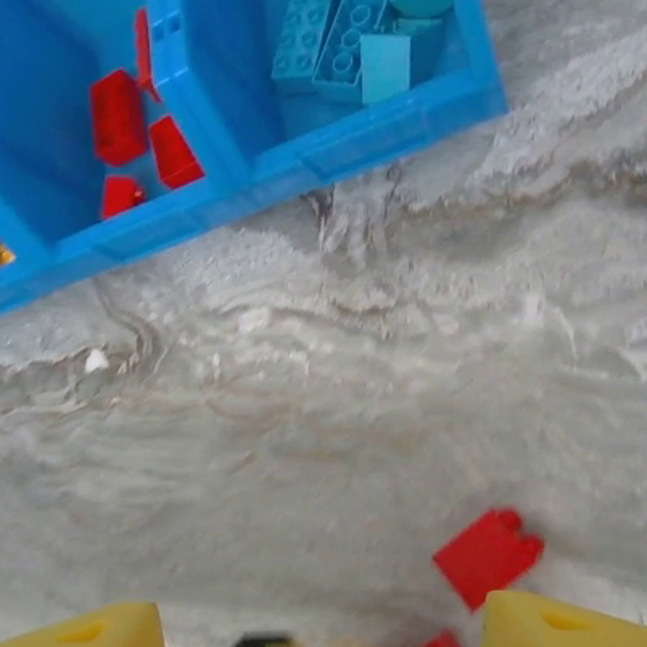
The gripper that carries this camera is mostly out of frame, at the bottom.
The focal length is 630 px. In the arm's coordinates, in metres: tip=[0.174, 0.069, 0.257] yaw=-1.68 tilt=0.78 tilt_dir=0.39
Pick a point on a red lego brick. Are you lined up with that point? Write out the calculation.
Red lego brick: pixel (490, 556)
Where the gripper would land if lowered vertically: (526, 558)
Error right in the image ≈ -0.016 m
Error up in the image ≈ 0.001 m
Image right, in the arm's axes = (cos(yaw), sin(yaw)) = (cos(-1.68), sin(-1.68)) = (-0.109, -0.994)
Image up, in the arm's axes = (-sin(yaw), cos(yaw)) = (0.994, -0.109)
Move = error right * image right + error up * image up = -0.016 * (-0.109, -0.994) + 0.001 * (0.994, -0.109) = (0.003, 0.016) m
Target = tip + move = (0.174, 0.069) + (0.003, 0.016) = (0.177, 0.085) m
Distance to move = sqrt(0.003^2 + 0.016^2) = 0.016 m
Lined up (within 0.02 m)? 0.016 < 0.02, so yes
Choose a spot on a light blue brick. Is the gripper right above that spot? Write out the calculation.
Light blue brick: pixel (303, 24)
Where the gripper would land if lowered vertically: (526, 558)
Error right in the image ≈ -0.109 m
Error up in the image ≈ 0.332 m
Image right, in the arm's axes = (cos(yaw), sin(yaw)) = (cos(-1.68), sin(-1.68)) = (-0.109, -0.994)
Image up, in the arm's axes = (-sin(yaw), cos(yaw)) = (0.994, -0.109)
Move = error right * image right + error up * image up = -0.109 * (-0.109, -0.994) + 0.332 * (0.994, -0.109) = (0.342, 0.072) m
Target = tip + move = (0.174, 0.069) + (0.342, 0.072) = (0.516, 0.141) m
Distance to move = sqrt(0.342^2 + 0.072^2) = 0.349 m
Lined up (within 0.02 m)? 0.349 >= 0.02, so no
